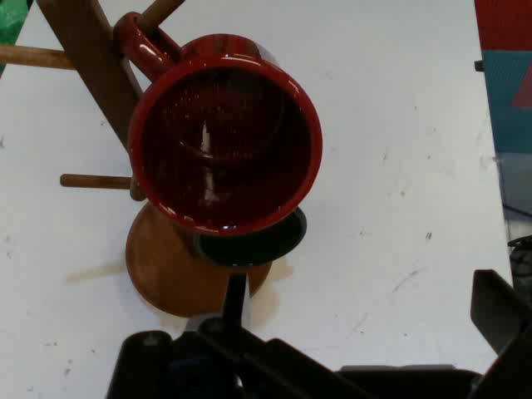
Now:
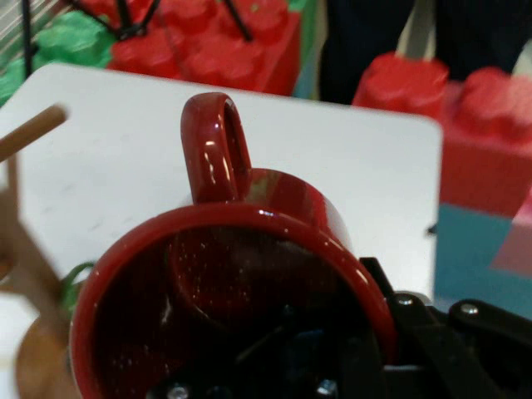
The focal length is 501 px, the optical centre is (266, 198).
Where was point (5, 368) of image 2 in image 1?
[122, 264]
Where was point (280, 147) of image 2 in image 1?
[311, 14]
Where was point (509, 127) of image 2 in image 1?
out of view
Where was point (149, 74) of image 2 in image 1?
out of view
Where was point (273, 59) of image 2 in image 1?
out of view
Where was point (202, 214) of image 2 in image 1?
moved
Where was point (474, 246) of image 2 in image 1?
[496, 86]
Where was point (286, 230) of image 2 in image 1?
moved
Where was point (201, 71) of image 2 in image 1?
out of view
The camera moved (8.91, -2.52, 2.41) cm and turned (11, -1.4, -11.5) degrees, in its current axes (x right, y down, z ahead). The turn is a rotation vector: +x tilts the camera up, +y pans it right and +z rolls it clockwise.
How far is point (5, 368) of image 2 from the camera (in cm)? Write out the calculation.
Match in image 1: (122, 264)
Lens distortion: small
With the camera's turn undone = (122, 264) rotated by (-11, 1.4, 11.5) degrees = (109, 334)
Parallax in x = 109 - 5 = 104 px
Pixels from centre = 109 - 266 = -157 px
Depth = (focal length * move right - pixels from centre * move ahead) / parallax = (501 * 8.91 - (-157) * 2.41) / 104 = (4463.91 - (-378.37)) / 104 = 4842.28 / 104 = 46.6 cm
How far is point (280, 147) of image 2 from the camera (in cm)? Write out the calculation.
Match in image 1: (311, 14)
Lens distortion: small
With the camera's turn undone = (311, 14) rotated by (-11, 1.4, 11.5) degrees = (346, 129)
Parallax in x = 346 - 280 = 66 px
Pixels from centre = 346 - 266 = 80 px
Depth = (focal length * move right - pixels from centre * move ahead) / parallax = (501 * 8.91 - 80 * 2.41) / 66 = (4463.91 - 192.8) / 66 = 4271.11 / 66 = 64.7 cm
